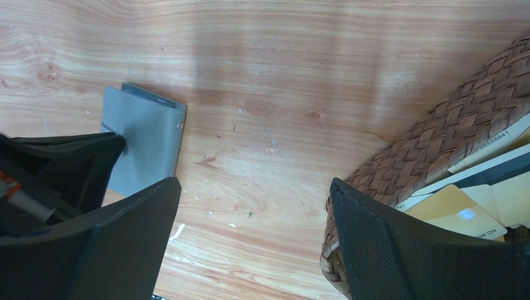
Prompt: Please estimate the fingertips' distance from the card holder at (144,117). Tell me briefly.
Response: About 5.6 inches from the card holder at (144,117).

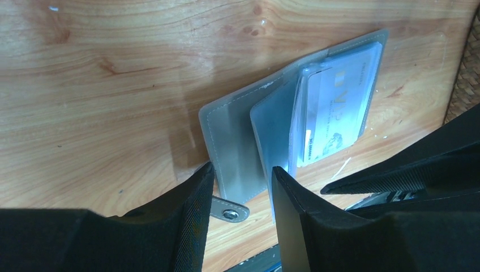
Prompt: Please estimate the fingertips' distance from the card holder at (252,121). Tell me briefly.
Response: About 1.2 inches from the card holder at (252,121).

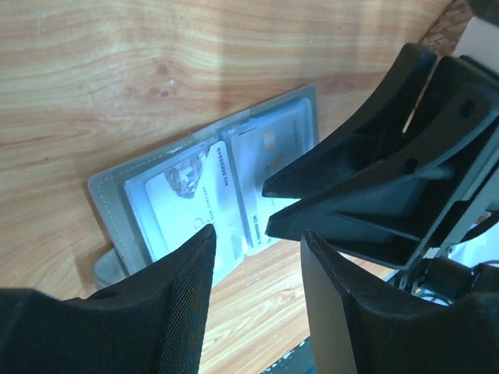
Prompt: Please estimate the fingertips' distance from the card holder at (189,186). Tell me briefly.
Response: About 2.3 inches from the card holder at (189,186).

